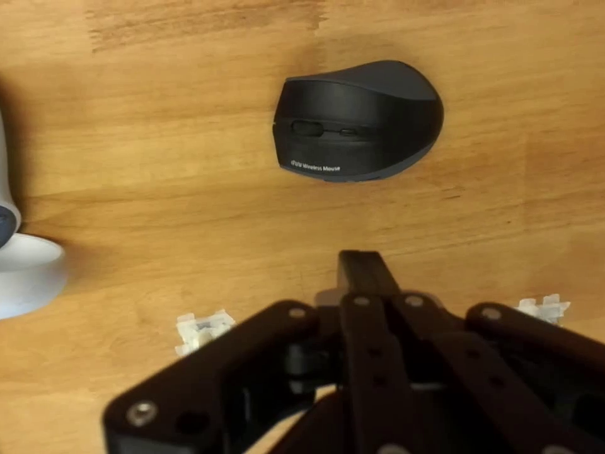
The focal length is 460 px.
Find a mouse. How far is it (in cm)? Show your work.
Pixel: (357, 127)
Endpoints: (273, 139), (443, 107)
Size in the image = sqrt((443 - 273)^2 + (139 - 107)^2) = 173 px
Actual size ≈ 10.0 cm
Depth = focal length * actual size / size in the image = 460 * 10.0 / 173 = 26.6 cm
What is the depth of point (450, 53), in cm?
27.9
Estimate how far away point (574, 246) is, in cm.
33.5
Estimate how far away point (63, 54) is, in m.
0.265
